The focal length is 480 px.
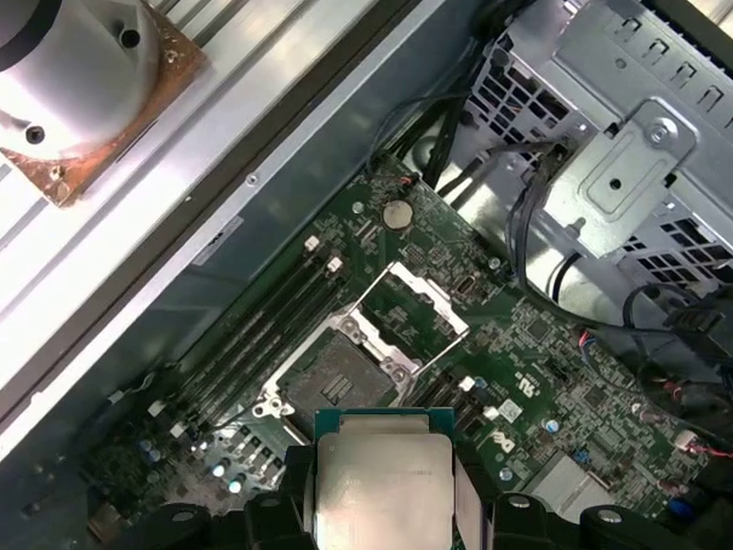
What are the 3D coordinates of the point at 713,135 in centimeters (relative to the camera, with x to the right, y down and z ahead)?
(18.2, -7.3, 25.4)

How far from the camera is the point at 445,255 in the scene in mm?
331

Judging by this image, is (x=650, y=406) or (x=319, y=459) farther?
(x=650, y=406)

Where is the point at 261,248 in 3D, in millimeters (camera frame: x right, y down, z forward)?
(-64, -16, 289)

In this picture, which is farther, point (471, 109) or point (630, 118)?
point (471, 109)

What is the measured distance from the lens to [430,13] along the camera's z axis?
18.7 cm

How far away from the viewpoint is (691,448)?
320 millimetres

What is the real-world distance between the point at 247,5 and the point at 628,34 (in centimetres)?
26.6

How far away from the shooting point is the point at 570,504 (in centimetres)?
30.9

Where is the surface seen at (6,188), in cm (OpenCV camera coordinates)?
(-27.1, -6.5, 35.3)

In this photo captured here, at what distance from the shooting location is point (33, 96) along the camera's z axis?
0.942 feet

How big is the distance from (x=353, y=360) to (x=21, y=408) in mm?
190

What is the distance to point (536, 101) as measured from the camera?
27.8cm

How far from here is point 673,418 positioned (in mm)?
322

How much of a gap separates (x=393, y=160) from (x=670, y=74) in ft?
0.54

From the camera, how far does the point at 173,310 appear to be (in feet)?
0.81

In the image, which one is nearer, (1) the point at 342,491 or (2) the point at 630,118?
(1) the point at 342,491

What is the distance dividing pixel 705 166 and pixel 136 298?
28.2cm

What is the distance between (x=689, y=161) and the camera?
253 mm

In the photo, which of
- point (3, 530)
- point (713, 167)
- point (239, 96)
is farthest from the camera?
point (239, 96)

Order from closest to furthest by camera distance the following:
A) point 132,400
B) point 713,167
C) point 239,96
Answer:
point 713,167, point 132,400, point 239,96

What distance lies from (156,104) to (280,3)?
122 millimetres

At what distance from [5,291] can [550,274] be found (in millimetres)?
399
